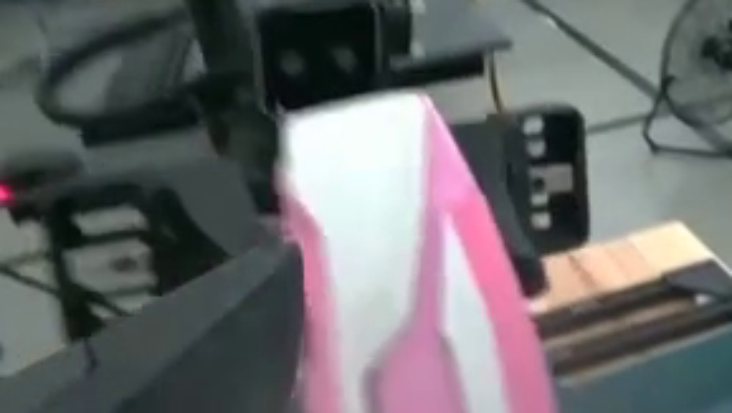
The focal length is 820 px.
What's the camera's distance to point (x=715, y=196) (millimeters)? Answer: around 2482 mm
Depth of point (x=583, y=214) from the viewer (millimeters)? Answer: around 306 mm
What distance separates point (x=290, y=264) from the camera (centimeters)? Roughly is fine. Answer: around 10 cm
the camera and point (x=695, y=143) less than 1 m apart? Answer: no
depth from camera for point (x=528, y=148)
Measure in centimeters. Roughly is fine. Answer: around 29 cm
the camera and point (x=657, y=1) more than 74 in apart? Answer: yes
